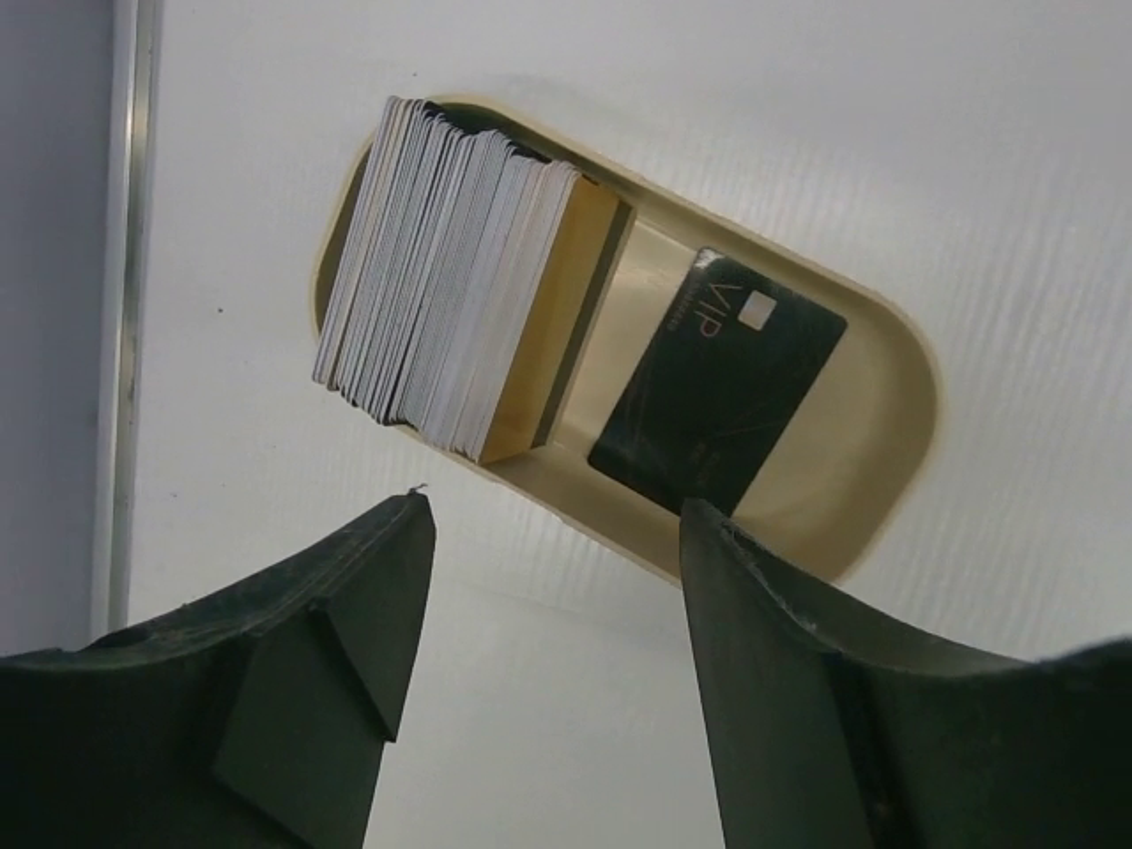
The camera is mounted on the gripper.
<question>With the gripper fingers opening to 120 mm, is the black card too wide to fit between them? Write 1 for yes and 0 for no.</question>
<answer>0</answer>
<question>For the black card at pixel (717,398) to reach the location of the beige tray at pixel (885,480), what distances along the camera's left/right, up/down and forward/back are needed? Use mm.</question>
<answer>Right by 54 mm; down by 27 mm; back by 8 mm.</answer>
